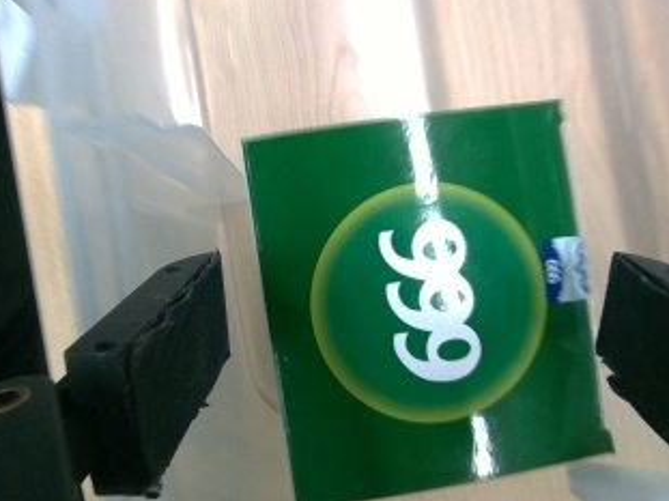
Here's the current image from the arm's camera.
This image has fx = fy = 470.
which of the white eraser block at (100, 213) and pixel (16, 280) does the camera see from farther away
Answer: I can't see the white eraser block here.
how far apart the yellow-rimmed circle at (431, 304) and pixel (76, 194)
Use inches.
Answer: approx. 6.2 inches
